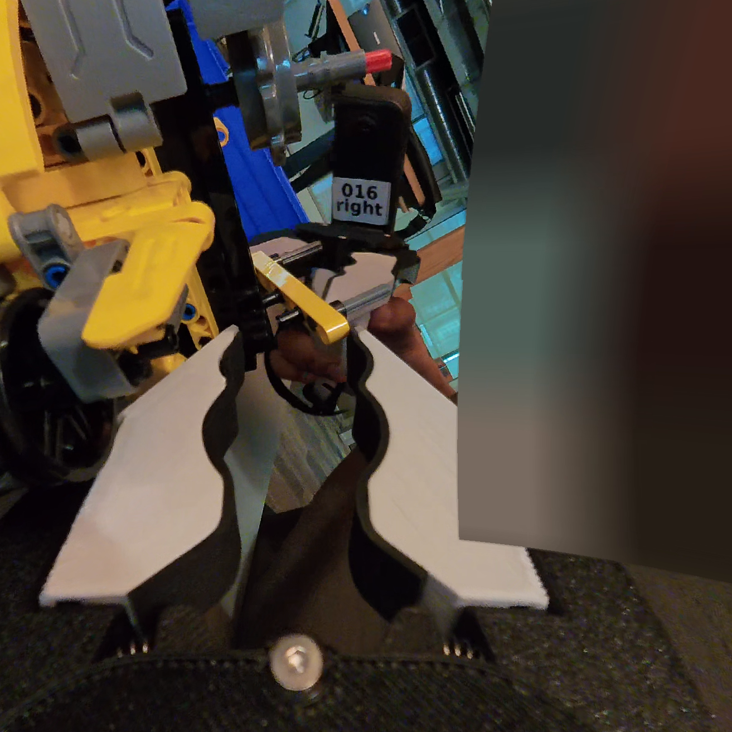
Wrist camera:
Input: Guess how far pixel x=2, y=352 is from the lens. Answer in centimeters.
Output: 6.1 cm
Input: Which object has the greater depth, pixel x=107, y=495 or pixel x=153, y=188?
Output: pixel x=153, y=188
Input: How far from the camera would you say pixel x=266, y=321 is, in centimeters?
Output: 15.4 cm
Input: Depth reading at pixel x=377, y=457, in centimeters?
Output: 8.9 cm
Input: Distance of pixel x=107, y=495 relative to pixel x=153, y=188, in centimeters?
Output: 8.3 cm
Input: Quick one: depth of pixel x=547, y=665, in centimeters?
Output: 5.8 cm
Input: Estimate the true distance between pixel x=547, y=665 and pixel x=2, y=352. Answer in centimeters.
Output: 8.6 cm
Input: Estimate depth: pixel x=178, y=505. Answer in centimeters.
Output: 7.1 cm
